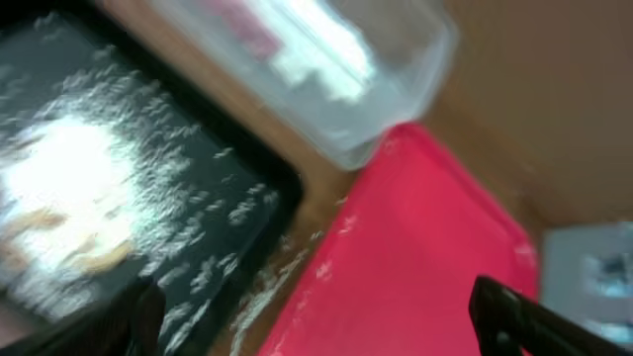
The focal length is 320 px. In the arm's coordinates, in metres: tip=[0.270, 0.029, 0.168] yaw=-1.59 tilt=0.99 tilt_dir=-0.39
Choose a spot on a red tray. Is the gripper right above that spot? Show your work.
Red tray: pixel (422, 233)
Where the gripper would land: (197, 311)
Gap right in the picture ≈ 0.242 m
Gap up in the picture ≈ 0.094 m
Picture right, in the arm's axes = (cos(yaw), sin(yaw)) = (cos(-1.59), sin(-1.59)) = (-0.019, -1.000)
Picture up, in the arm's axes = (-sin(yaw), cos(yaw)) = (1.000, -0.019)
Move = gap right × picture right + gap up × picture up = 0.242 × (-0.019, -1.000) + 0.094 × (1.000, -0.019) = (0.089, -0.244) m
Goal = tip + move = (0.270, 0.029) + (0.089, -0.244) = (0.359, -0.215) m
Length of the move = √(0.089² + (-0.244)²) = 0.260 m
Lined up (within 0.02 m)? 0.260 ≥ 0.02, so no
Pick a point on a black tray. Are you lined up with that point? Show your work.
Black tray: pixel (62, 41)
Where the gripper would land: (197, 311)
Gap right in the picture ≈ -0.139 m
Gap up in the picture ≈ 0.196 m
Picture right, in the arm's axes = (cos(yaw), sin(yaw)) = (cos(-1.59), sin(-1.59)) = (-0.019, -1.000)
Picture up, in the arm's axes = (-sin(yaw), cos(yaw)) = (1.000, -0.019)
Move = gap right × picture right + gap up × picture up = -0.139 × (-0.019, -1.000) + 0.196 × (1.000, -0.019) = (0.199, 0.135) m
Goal = tip + move = (0.270, 0.029) + (0.199, 0.135) = (0.469, 0.164) m
Length of the move = √(0.199² + 0.135²) = 0.240 m
Lined up (within 0.02 m)? 0.240 ≥ 0.02, so no
